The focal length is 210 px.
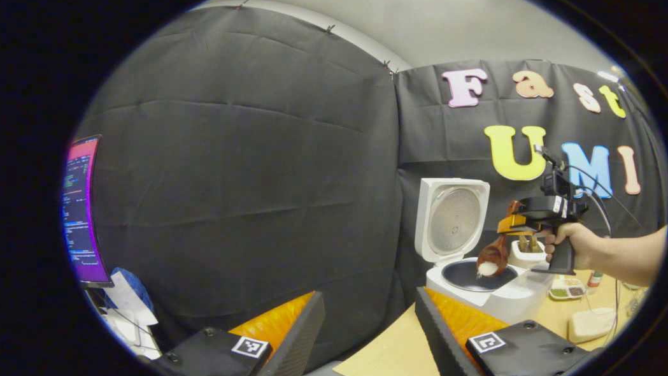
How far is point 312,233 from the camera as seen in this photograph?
0.816 metres

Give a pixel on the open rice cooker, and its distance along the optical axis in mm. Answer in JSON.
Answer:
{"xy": [488, 283], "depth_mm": 318}

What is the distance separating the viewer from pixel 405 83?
1.203 meters

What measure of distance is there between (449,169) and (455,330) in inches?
41.90

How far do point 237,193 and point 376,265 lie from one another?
81.8 centimetres

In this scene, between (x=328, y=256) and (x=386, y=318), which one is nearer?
(x=328, y=256)

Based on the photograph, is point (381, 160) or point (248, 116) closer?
point (248, 116)

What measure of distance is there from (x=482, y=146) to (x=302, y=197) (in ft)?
3.068

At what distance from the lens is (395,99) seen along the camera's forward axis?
1210 millimetres

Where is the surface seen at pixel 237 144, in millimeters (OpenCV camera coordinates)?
(-337, -174, 631)

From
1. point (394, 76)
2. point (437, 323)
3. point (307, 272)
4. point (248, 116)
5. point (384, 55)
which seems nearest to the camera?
point (437, 323)

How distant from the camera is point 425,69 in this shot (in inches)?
43.43

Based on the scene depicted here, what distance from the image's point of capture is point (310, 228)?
810 millimetres

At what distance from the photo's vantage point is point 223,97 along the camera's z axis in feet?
1.892

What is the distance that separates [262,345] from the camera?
0.203 ft

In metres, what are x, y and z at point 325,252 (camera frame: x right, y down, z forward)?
(-0.045, 0.317, 0.844)

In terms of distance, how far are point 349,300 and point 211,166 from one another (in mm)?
935

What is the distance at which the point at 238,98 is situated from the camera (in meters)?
0.614
